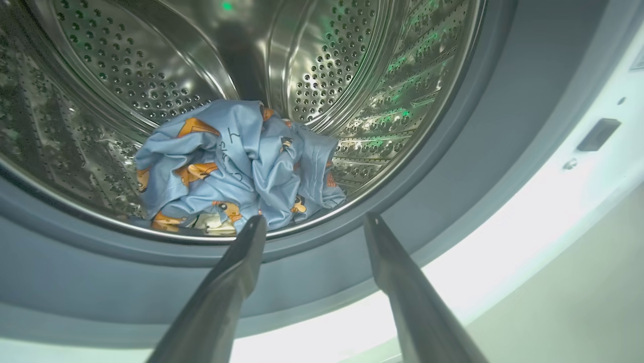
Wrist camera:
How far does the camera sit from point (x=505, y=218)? 143 millimetres
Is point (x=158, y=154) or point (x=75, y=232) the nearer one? point (x=75, y=232)
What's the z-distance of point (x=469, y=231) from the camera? 142 millimetres
